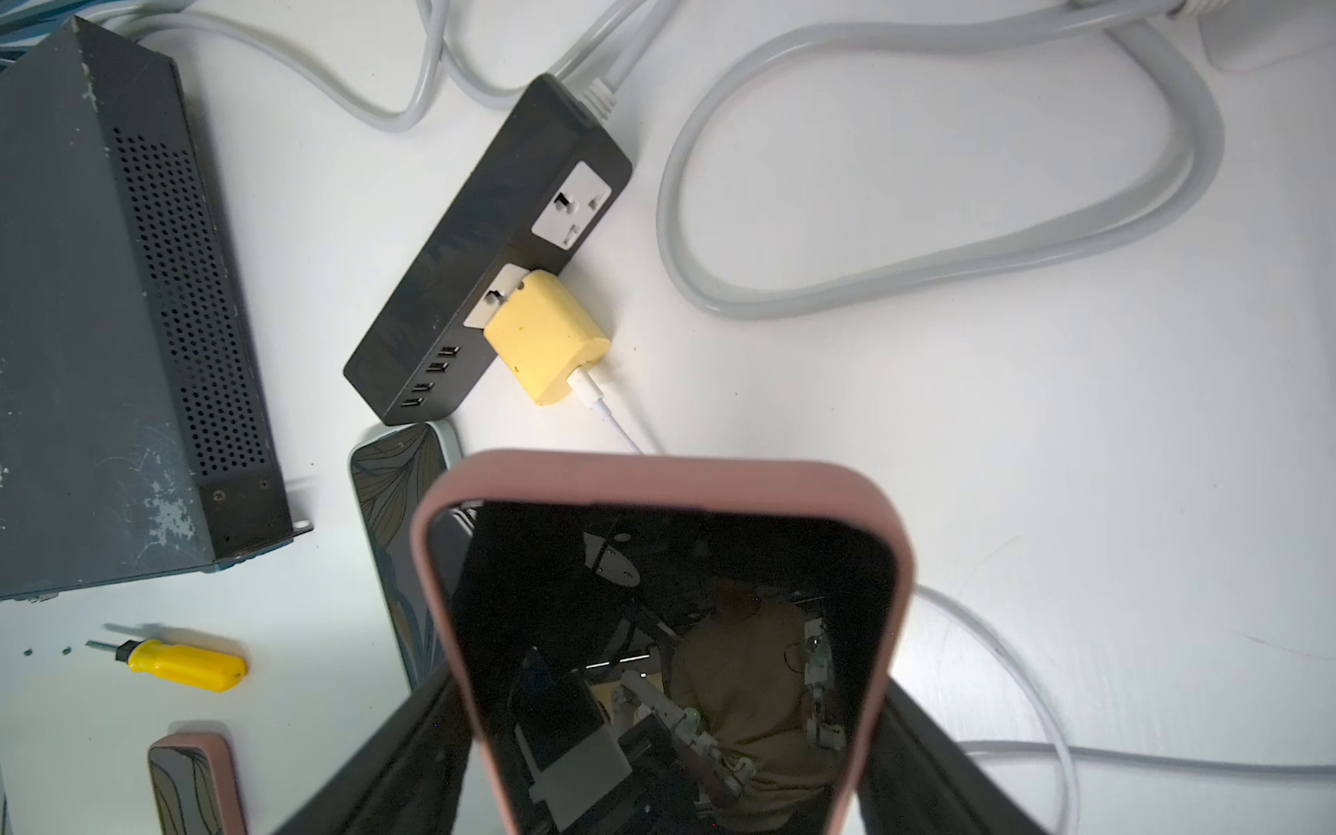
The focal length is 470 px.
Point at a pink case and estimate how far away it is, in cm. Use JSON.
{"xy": [192, 780], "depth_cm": 32.9}
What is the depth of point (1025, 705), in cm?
18.6
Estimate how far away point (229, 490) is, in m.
0.27
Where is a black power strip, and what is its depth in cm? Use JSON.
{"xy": [476, 252], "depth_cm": 19.3}
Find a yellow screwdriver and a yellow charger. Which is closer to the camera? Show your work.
Yellow screwdriver: pixel (181, 662), depth: about 31.9 cm
Yellow charger: pixel (546, 344), depth: about 20.9 cm
Compare the depths: 20.9 < 31.9
Closer: yellow charger
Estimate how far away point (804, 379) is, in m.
0.20
